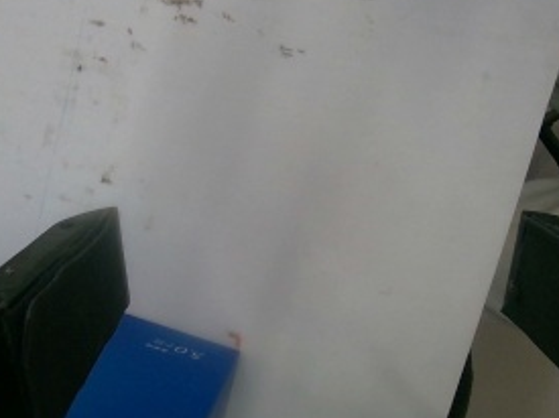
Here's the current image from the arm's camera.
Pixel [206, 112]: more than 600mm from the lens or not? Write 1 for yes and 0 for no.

0

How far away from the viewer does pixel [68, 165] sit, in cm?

About 29.6cm.

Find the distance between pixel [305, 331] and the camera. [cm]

It's roughly 28.7cm from the lens.

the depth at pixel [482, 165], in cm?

Maybe 27.3cm.

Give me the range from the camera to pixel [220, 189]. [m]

I'd estimate 0.287m.

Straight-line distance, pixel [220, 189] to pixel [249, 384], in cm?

13.1cm

